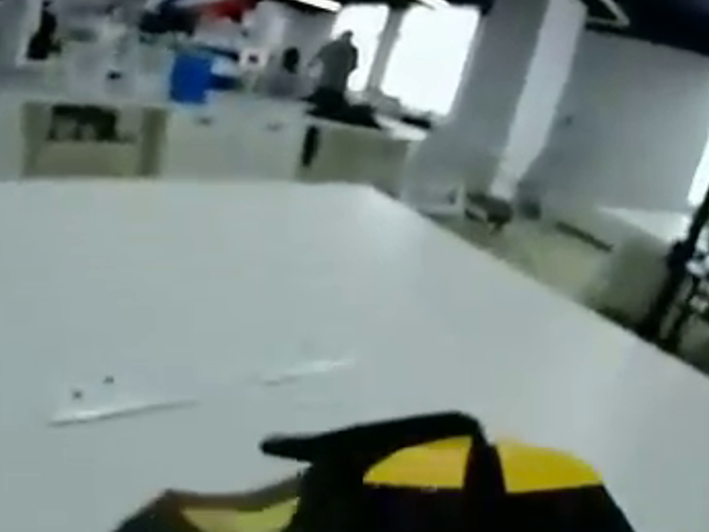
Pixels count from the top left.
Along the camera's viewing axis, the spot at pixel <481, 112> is 410.3 centimetres out.
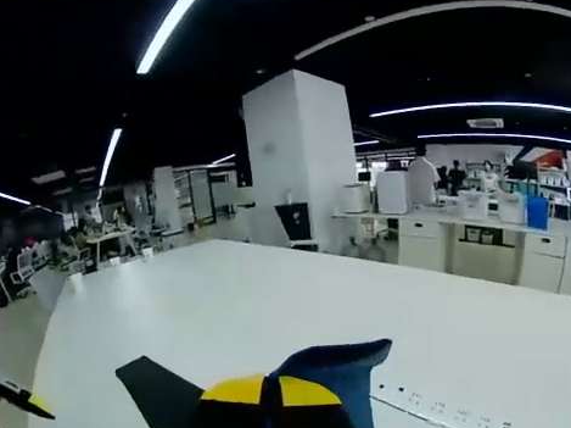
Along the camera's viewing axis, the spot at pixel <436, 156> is 556.3 centimetres out.
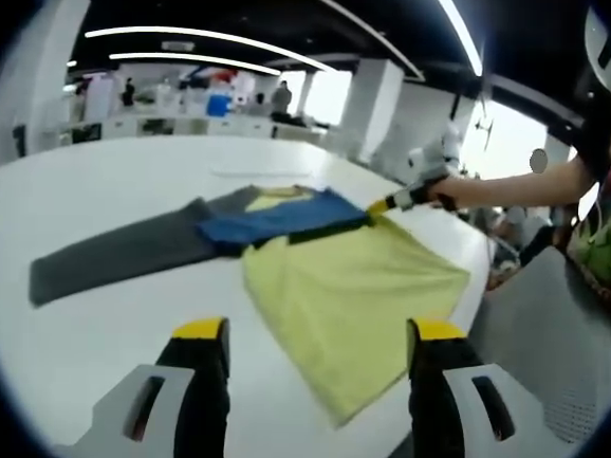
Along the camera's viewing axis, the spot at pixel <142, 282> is 19.5 centimetres out.
